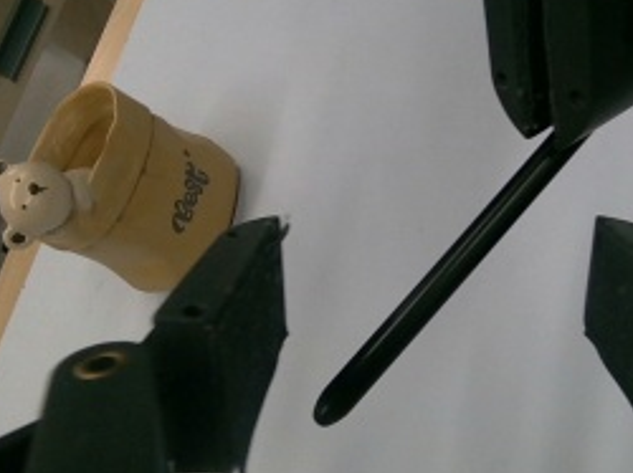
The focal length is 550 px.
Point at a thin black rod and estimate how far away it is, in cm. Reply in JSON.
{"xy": [348, 388], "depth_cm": 9.1}
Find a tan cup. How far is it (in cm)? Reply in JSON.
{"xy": [153, 221], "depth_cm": 24.6}
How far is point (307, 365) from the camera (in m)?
0.230
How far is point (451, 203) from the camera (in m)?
0.220
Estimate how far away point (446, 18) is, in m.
0.257
